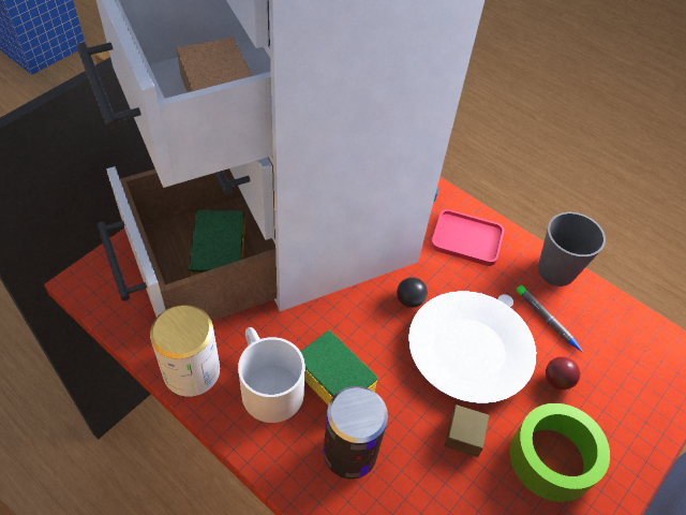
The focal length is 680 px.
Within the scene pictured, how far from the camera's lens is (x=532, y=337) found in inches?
36.63

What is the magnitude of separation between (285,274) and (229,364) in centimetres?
14.2

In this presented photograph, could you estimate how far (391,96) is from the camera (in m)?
0.717

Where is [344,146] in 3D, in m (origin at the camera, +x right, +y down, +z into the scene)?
(0.002, -0.121, 0.745)

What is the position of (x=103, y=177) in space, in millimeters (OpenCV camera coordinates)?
(-426, -142, 1192)

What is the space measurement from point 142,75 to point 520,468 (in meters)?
0.610

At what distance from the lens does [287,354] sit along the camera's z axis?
86.1cm

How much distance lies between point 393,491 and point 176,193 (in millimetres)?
513

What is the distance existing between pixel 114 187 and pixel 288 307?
0.941 ft

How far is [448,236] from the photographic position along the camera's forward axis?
104.8 cm

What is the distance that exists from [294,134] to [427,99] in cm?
15.7

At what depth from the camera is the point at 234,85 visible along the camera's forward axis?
2.088ft

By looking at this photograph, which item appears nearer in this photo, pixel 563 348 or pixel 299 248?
pixel 299 248

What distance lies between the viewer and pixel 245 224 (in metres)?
1.025

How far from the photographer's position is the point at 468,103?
257.8cm

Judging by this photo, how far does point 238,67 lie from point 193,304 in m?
0.309

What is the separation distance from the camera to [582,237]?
99.4 centimetres

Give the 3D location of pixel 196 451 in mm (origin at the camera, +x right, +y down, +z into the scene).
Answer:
(-372, 492, 1714)

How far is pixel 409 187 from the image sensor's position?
860 millimetres
